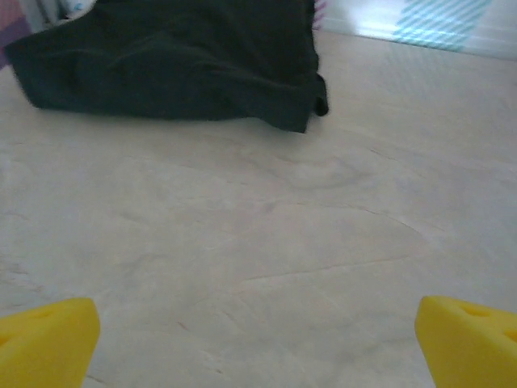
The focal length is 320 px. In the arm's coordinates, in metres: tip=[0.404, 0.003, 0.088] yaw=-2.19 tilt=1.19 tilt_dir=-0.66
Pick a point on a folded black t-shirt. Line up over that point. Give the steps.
Folded black t-shirt: pixel (170, 65)
Where the gripper would land: (240, 374)
Offset right in the picture ≈ -0.059 m
Offset up in the picture ≈ 0.184 m
Picture right, in the arm's axes = (cos(yaw), sin(yaw)) = (cos(-2.19), sin(-2.19)) = (-0.580, -0.814)
Picture up, in the arm's axes = (-sin(yaw), cos(yaw)) = (0.814, -0.580)
Move = offset right * picture right + offset up * picture up = -0.059 * (-0.580, -0.814) + 0.184 * (0.814, -0.580) = (0.184, -0.059) m
Goal = tip + move = (0.404, 0.003) + (0.184, -0.059) = (0.588, -0.056) m
Length of the move = sqrt(0.184^2 + (-0.059)^2) = 0.193 m
Lined up already (within 0.02 m)? 0.193 >= 0.02, so no
